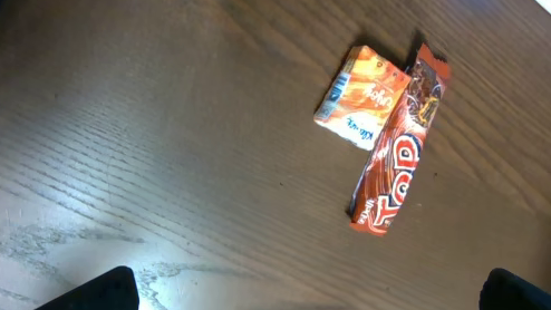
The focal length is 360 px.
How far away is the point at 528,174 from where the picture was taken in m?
0.387

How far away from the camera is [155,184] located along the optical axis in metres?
0.298

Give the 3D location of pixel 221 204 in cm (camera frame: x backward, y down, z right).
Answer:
(-31.4, 4.3, -4.6)

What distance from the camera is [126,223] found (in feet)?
0.984

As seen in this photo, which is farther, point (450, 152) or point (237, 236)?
point (450, 152)

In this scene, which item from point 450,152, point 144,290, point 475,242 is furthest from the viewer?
point 475,242

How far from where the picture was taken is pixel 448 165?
0.359 m

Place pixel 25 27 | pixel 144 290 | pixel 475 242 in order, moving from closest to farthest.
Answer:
pixel 25 27 < pixel 144 290 < pixel 475 242

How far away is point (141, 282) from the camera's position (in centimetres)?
31.3

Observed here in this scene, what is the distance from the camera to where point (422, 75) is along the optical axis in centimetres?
30.7

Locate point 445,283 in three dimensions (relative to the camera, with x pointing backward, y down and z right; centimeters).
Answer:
(-39.4, 14.7, 19.4)

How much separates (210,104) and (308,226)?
0.468 ft

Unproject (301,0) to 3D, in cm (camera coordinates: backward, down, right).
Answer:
(-29.2, -12.4, 2.2)

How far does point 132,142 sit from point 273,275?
0.173 meters

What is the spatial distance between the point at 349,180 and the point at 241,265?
5.00 inches

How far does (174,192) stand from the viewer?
0.303 meters

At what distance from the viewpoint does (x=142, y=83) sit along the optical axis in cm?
28.0

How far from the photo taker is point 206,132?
29.9 centimetres

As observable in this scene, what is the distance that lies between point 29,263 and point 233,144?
17.9 centimetres

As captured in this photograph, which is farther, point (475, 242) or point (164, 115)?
point (475, 242)

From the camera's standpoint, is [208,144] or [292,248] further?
[292,248]

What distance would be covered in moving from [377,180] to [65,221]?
0.257m

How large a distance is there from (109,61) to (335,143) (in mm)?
190
